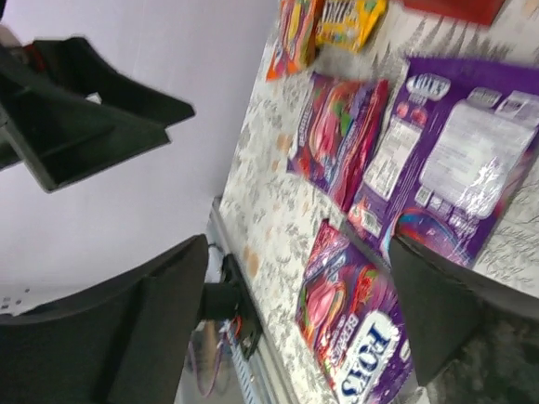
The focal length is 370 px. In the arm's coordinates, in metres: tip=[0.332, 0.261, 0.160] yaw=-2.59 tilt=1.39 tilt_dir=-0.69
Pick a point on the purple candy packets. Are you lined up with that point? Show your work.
Purple candy packets: pixel (466, 154)
Going straight down, the gripper lands at: (521, 266)
Error right in the picture ≈ -0.009 m
Error up in the picture ≈ 0.073 m
Picture right, in the arm's axes = (cos(yaw), sin(yaw)) = (cos(-2.59), sin(-2.59)) = (-0.852, -0.524)
Picture up, in the arm's axes = (-sin(yaw), cos(yaw)) = (0.524, -0.852)
Move = error right × picture right + error up × picture up = -0.009 × (-0.852, -0.524) + 0.073 × (0.524, -0.852) = (0.046, -0.057) m
New position = tip + move = (0.332, 0.261) + (0.046, -0.057) = (0.378, 0.204) m
Length of the move = √(0.046² + (-0.057)²) = 0.073 m
Lined up (within 0.02 m)? 0.073 ≥ 0.02, so no
